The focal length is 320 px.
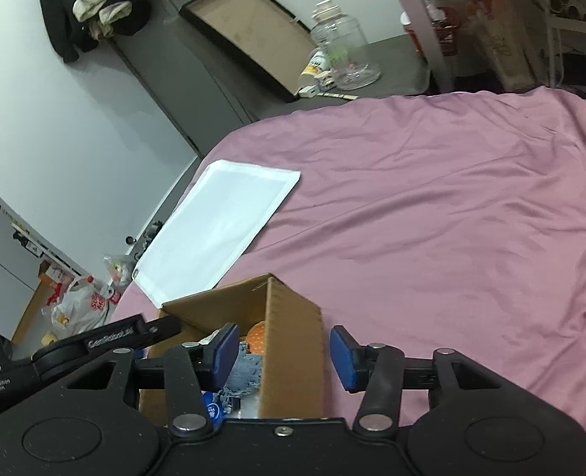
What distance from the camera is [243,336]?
35.6 centimetres

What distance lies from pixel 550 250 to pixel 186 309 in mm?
396

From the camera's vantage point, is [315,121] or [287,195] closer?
[287,195]

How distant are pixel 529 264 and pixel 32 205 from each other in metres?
1.579

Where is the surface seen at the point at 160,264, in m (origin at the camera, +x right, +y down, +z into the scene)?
(-0.241, 0.046, 0.538)

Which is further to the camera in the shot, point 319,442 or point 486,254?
point 486,254

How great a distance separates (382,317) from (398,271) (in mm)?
54

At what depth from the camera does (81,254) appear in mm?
1238

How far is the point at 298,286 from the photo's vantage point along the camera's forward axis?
1.201 ft

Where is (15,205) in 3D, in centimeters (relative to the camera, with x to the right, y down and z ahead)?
(-117.9, -15.8, 95.5)

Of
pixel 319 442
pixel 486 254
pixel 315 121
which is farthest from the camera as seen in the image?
pixel 315 121

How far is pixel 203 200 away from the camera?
594mm

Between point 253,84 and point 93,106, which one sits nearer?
point 253,84

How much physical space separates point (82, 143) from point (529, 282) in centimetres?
162.6

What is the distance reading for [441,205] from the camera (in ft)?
1.123

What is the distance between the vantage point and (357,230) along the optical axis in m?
0.379

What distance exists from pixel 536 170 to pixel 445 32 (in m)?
0.472

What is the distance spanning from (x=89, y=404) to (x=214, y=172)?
623 millimetres

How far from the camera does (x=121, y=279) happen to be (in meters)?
1.272

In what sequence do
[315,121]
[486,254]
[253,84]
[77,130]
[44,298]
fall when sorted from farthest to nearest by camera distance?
1. [44,298]
2. [77,130]
3. [253,84]
4. [315,121]
5. [486,254]

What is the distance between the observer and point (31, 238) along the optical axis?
3.916 feet

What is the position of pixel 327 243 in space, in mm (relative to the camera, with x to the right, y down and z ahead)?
(42, 7, 389)

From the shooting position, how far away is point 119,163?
1.383 metres
